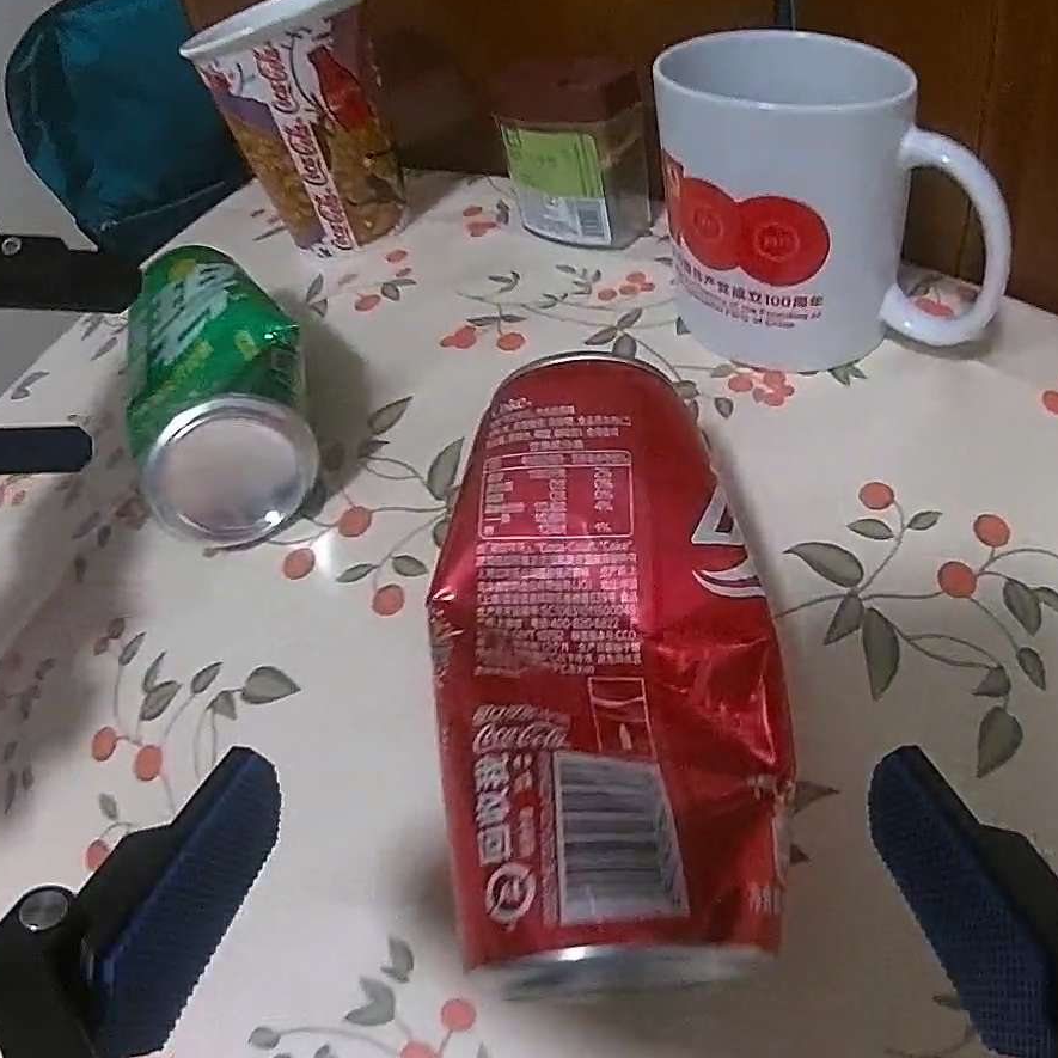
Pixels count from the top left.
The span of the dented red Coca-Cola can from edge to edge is 0.08 m.
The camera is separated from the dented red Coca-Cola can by 0.15 m.
